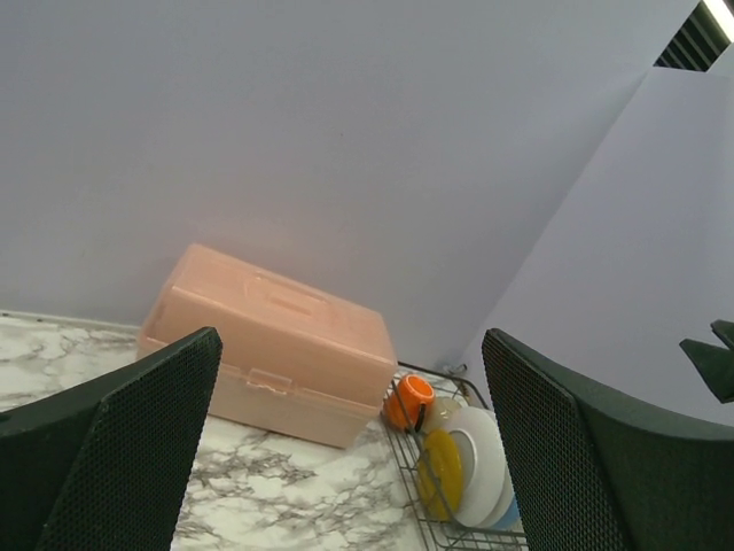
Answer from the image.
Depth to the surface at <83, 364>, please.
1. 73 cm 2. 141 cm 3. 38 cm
1
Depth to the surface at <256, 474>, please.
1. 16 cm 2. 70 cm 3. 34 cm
2
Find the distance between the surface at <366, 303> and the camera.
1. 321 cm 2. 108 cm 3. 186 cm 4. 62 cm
2
